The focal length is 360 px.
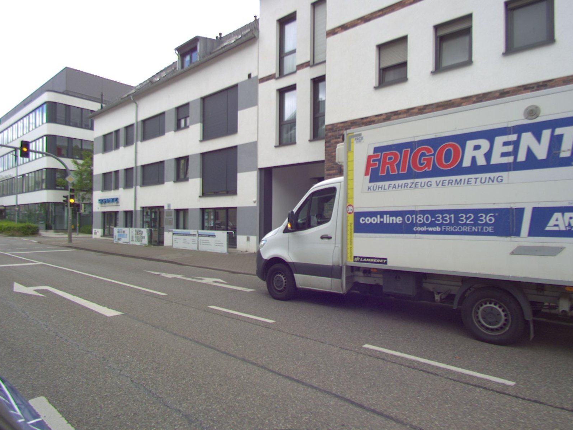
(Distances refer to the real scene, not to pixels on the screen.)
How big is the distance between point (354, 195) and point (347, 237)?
2.36ft

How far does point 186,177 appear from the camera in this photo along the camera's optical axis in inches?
766

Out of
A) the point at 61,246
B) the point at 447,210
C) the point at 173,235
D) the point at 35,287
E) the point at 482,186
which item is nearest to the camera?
the point at 482,186

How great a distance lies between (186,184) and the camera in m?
19.0

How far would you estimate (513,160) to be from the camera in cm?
421

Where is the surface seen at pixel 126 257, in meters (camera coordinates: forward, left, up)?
(15.53, 6.92, -1.81)

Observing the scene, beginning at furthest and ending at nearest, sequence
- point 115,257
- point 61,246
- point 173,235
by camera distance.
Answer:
point 61,246
point 173,235
point 115,257

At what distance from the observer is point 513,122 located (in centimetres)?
422

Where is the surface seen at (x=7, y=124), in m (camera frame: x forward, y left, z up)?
(52.26, 40.70, 12.79)

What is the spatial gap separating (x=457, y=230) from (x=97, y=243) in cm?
2241

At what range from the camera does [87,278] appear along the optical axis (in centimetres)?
930

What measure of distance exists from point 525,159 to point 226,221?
45.9 feet

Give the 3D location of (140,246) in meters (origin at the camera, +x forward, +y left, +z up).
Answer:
(19.34, 7.88, -1.67)

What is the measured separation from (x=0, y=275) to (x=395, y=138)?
10471 mm

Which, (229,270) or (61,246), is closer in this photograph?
(229,270)

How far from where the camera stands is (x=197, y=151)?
60.1ft

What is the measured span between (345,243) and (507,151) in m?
2.53

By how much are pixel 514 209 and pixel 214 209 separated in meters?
14.6

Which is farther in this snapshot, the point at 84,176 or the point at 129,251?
the point at 84,176

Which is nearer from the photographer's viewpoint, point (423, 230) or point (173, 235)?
point (423, 230)

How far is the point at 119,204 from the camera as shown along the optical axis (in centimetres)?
2439

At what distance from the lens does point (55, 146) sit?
4066 cm

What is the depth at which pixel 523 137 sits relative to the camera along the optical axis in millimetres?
4157
